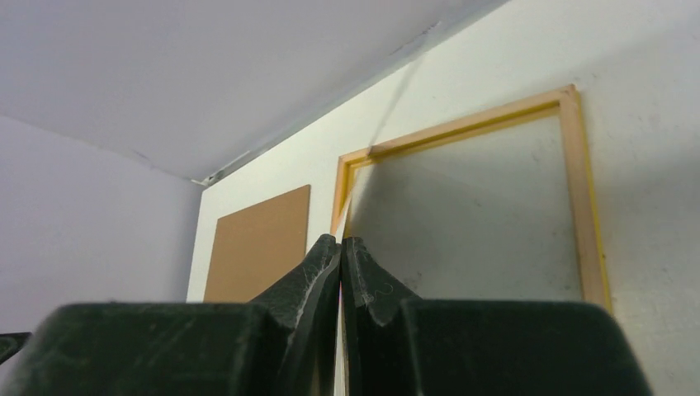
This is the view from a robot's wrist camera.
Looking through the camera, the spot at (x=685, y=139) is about 31.0cm away.
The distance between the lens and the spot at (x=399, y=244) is 47.5cm.
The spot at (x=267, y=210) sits 70.6cm from the camera.
